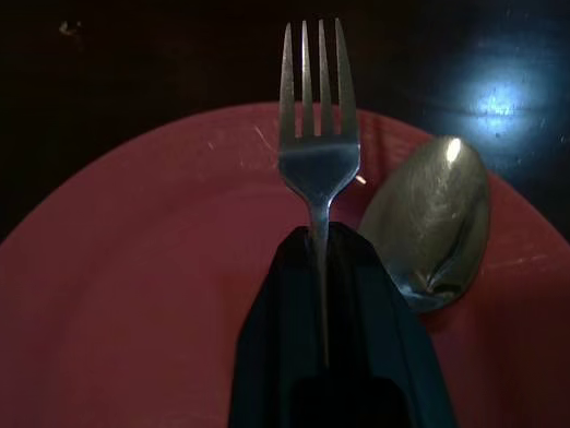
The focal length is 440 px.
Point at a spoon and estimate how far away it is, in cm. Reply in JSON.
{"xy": [430, 218], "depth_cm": 12.1}
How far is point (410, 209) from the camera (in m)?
0.123
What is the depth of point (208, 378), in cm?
13.3
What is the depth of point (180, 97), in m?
0.200
